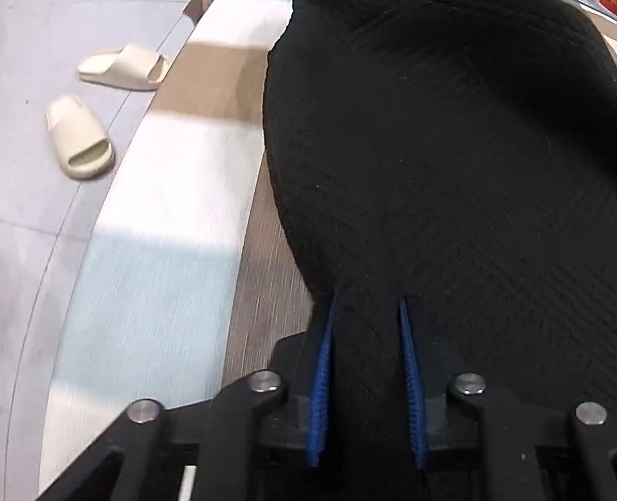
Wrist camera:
Tell me the distance between the spot at <226, 48> and the spot at <264, 346>. Use meters. Reply in plain English.
Answer:
It comes to 0.19 m.
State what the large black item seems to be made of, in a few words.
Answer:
textured knit fabric
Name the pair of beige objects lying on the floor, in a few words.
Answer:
slide sandals
How much distance lies between the spot at <508, 220> and the spot at <506, 85>, point to point, in meters? Reply in plain English.
Answer:
About 0.09 m apart.
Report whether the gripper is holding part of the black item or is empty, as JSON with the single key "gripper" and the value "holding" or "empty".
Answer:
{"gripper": "holding"}
Say which is nearer to the lens: the spot at <506, 85> or the spot at <226, 48>. Reply in plain English.
Answer:
The spot at <506, 85>, I think.
Estimate, in the real 3D scene, the distance from the spot at <167, 184> to the black ribbed knit garment at <509, 185>. Use meters. Reply in plain English.
Answer:
My estimate is 0.17 m.
